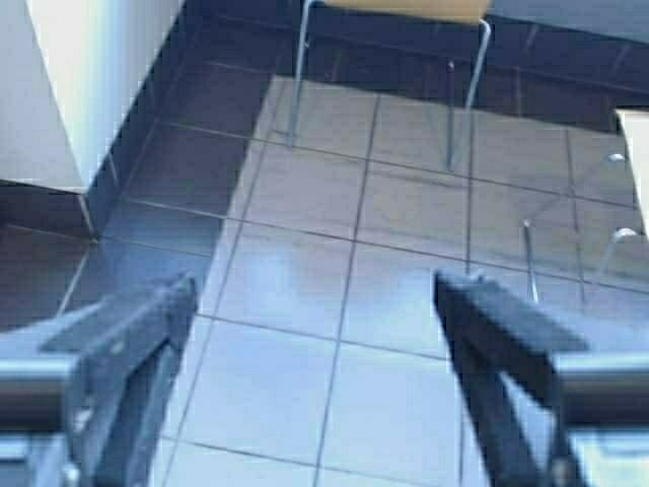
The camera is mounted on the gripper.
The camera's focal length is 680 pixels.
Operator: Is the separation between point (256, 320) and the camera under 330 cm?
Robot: yep
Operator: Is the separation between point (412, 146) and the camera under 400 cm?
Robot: yep
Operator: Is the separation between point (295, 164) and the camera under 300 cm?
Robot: yep
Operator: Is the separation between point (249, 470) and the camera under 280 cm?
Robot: yep
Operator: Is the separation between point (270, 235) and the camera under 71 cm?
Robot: nope
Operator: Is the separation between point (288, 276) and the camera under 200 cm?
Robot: yep
